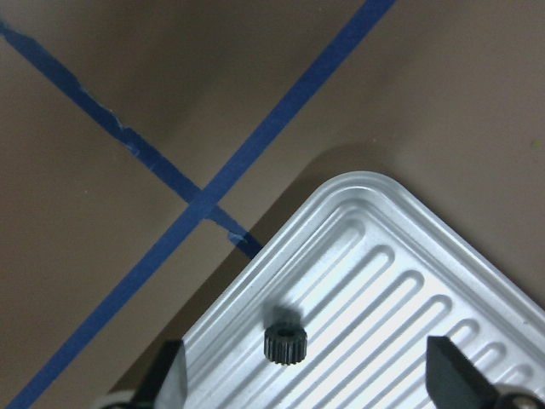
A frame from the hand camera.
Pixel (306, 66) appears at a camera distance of 18.1 cm.
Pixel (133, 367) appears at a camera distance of 21.8 cm.
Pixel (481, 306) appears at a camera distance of 19.9 cm.
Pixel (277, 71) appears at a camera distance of 18.2 cm.
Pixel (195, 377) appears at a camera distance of 21.6 cm.
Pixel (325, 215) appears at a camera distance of 18.9 cm.
